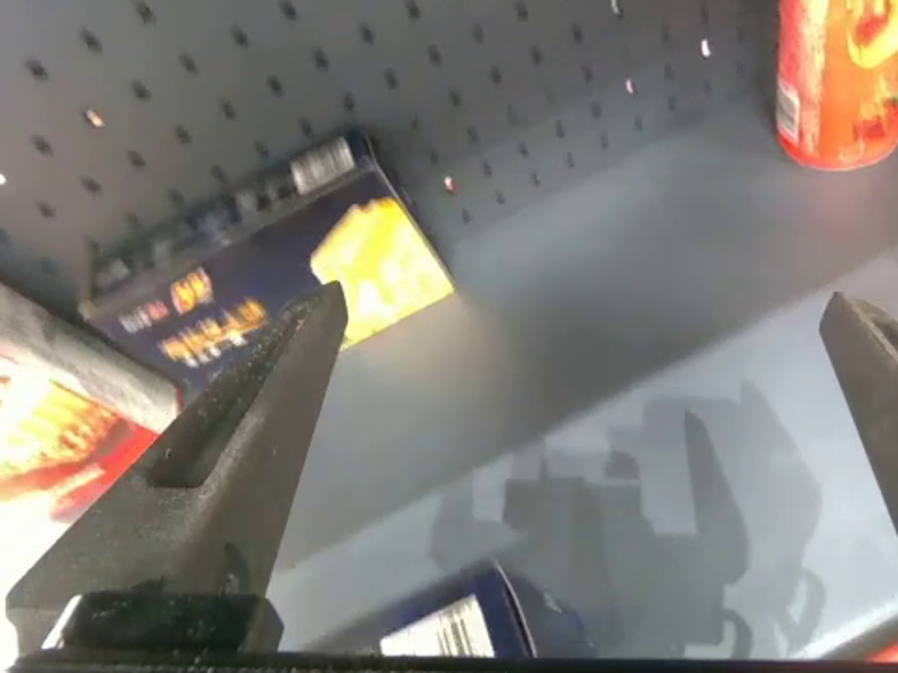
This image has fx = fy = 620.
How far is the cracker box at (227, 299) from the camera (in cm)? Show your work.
Real span ≈ 16.2 cm
Opposite edges: (127, 351), (405, 209)
Span in the image = √((405 − 127)² + (351 − 209)²) = 312 px
Distance from the camera = focal length × real span ÷ span in the image = 620 × 16.2 ÷ 312 = 32.2 cm
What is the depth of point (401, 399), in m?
0.35
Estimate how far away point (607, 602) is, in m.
0.27
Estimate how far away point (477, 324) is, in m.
0.37
